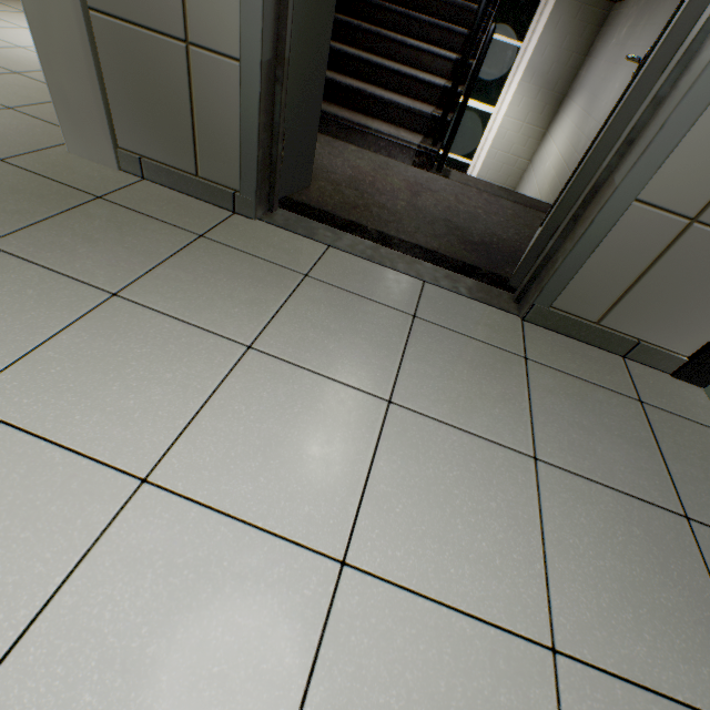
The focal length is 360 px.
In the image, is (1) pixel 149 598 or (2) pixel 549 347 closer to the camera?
(1) pixel 149 598

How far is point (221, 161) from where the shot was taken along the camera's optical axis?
164 cm

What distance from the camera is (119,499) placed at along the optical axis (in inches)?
31.2

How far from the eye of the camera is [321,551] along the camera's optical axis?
0.81 meters

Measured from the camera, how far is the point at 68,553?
708 mm

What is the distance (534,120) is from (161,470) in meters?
7.62

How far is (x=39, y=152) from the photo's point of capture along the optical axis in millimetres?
1740

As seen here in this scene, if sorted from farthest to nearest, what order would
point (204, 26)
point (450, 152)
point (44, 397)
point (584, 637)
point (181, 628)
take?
point (450, 152)
point (204, 26)
point (44, 397)
point (584, 637)
point (181, 628)

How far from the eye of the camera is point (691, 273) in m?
1.39

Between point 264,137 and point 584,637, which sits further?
point 264,137

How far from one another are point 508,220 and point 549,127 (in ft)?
16.1

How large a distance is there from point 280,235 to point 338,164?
121 centimetres

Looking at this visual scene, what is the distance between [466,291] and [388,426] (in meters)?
0.97

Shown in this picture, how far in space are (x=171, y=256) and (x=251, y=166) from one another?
1.82 feet

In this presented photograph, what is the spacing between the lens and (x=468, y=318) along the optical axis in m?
1.61

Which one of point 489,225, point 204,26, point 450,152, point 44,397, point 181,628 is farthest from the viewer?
point 450,152

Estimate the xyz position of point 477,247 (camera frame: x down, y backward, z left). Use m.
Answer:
(-0.65, -2.15, -0.74)

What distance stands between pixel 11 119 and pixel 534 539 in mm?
3076

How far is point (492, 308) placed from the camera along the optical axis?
67.4 inches

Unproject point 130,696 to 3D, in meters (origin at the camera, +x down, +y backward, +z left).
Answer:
(0.57, -0.60, 0.38)

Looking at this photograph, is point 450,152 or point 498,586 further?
point 450,152

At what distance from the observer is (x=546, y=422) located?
4.16 ft

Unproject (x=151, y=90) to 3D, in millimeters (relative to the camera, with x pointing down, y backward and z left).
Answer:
(-1135, -1522, 873)
